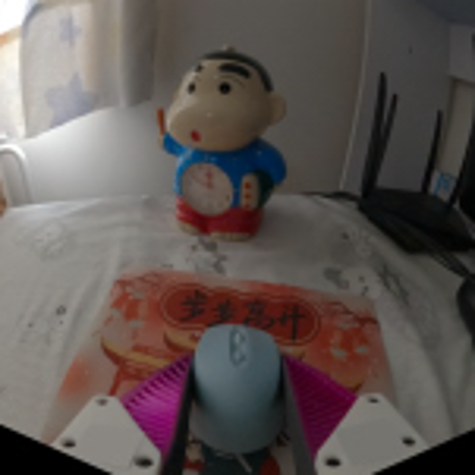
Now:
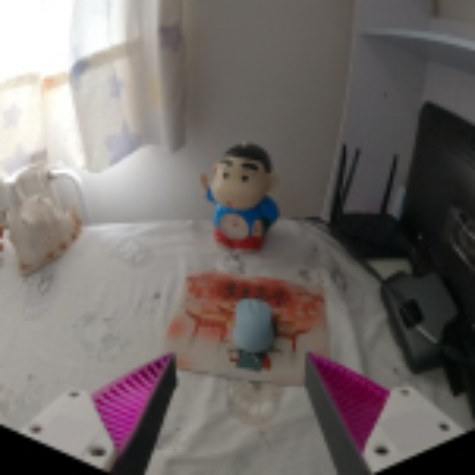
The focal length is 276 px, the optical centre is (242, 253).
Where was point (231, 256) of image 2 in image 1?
[201, 244]
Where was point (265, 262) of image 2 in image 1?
[263, 255]
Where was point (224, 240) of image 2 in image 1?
[192, 217]
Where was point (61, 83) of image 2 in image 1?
[14, 38]
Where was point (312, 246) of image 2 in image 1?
[341, 233]
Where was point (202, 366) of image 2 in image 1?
hidden
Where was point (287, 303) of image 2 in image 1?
[311, 333]
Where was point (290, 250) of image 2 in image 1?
[306, 236]
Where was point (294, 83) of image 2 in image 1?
[298, 26]
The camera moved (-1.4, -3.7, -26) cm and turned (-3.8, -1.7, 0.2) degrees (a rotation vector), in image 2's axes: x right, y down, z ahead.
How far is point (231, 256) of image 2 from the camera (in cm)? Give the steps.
In image 1: (201, 244)
Lens distortion: small
Without the rotation = (201, 244) rotated by (3.8, 1.7, -0.2) degrees = (209, 226)
Shift in y = 226 - 256 = -30 px
Pixels from centre = 226 - 253 = -27 px
Depth = (focal length · move down - pixels from centre · move ahead) / shift = (276 · (-3.7) - (-27) · (-26)) / (-30) = (-1021.2 - 702) / (-30) = -1723.2 / (-30) = 57.4 cm
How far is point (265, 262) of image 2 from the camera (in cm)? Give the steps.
In image 1: (263, 255)
Lens distortion: small
Without the rotation = (263, 255) rotated by (3.8, 1.7, -0.2) degrees = (271, 237)
Shift in y = 237 - 262 = -25 px
Pixels from centre = 237 - 253 = -16 px
Depth = (focal length · move down - pixels from centre · move ahead) / shift = (276 · (-3.7) - (-16) · (-26)) / (-25) = (-1021.2 - 416) / (-25) = -1437.2 / (-25) = 57.5 cm
